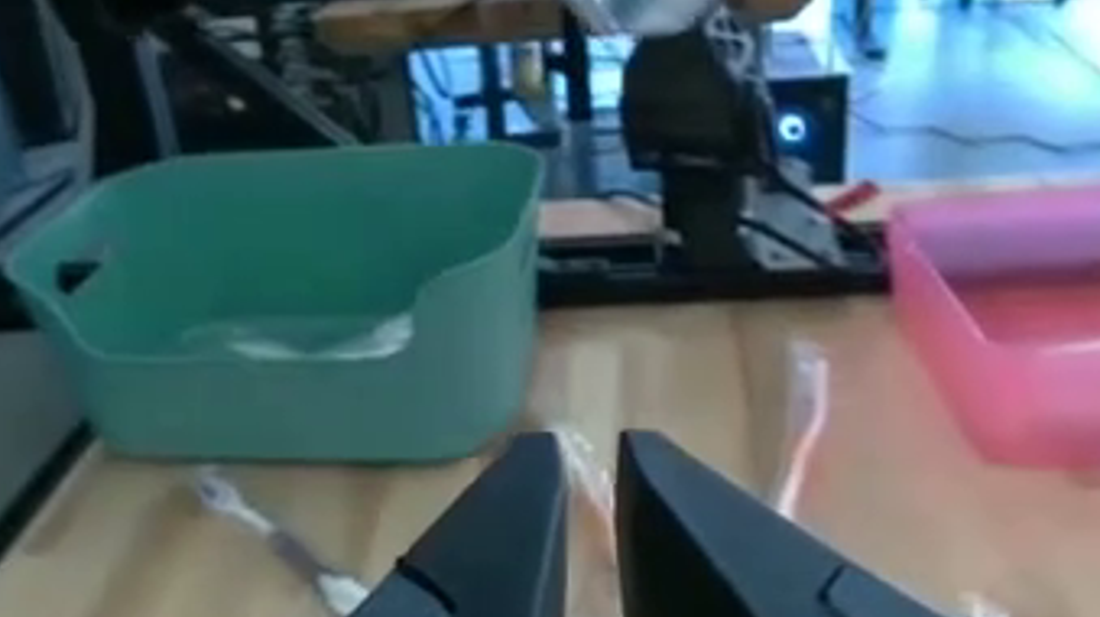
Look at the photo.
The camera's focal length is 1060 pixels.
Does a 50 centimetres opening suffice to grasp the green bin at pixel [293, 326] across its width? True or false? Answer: True
